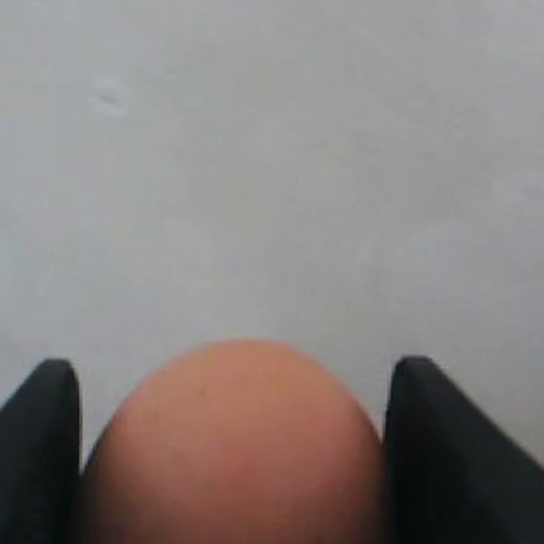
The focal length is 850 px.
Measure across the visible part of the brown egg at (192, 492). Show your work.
Actual size ≈ 3.6 cm
Edges: (80, 492), (386, 492)
Apparent size = 386 - 80 = 306 px
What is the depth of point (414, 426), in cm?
10.2
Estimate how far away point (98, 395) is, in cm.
19.2
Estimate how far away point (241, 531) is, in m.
0.09
